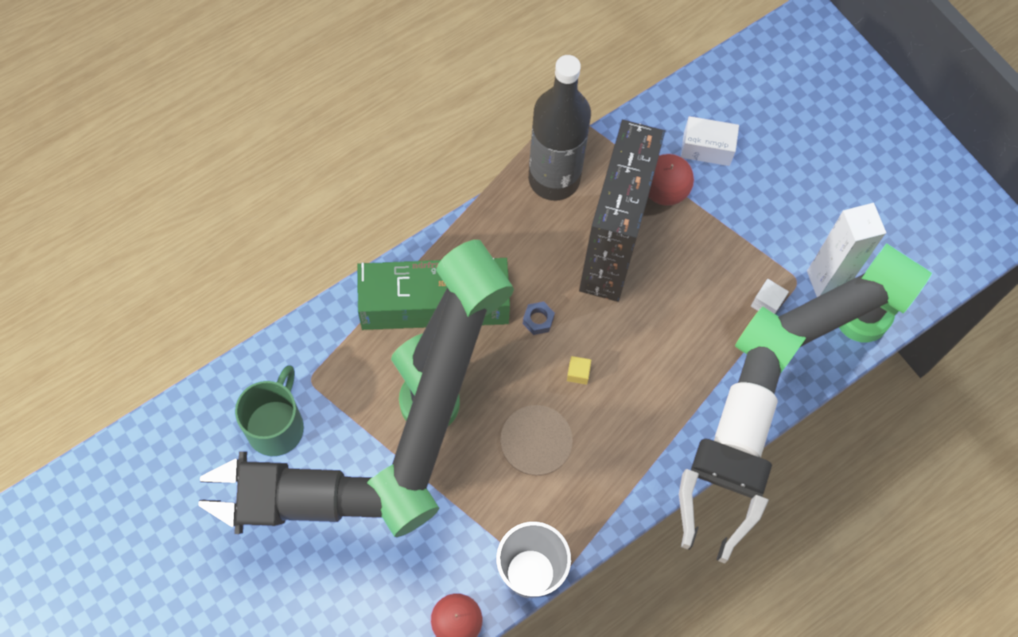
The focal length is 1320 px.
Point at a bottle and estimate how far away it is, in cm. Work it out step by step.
Position in the image: (559, 134)
Opposite edges: (532, 125), (589, 130)
Size in the image = √((589 - 532)² + (130 - 125)²) = 57 px
Real size ≈ 7.5 cm
Depth = focal length · real size / size in the image = 1320 · 7.5 / 57 = 173.7 cm
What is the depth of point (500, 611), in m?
1.685
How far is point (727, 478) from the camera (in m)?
1.502
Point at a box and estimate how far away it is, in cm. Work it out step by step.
Position in the image: (709, 141)
Opposite edges: (684, 136), (736, 145)
Size in the image = √((736 - 684)² + (145 - 136)²) = 53 px
Real size ≈ 7.5 cm
Depth = focal length · real size / size in the image = 1320 · 7.5 / 53 = 186.8 cm
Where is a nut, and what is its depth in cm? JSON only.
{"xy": [542, 310], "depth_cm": 181.6}
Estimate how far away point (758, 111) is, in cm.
195.2
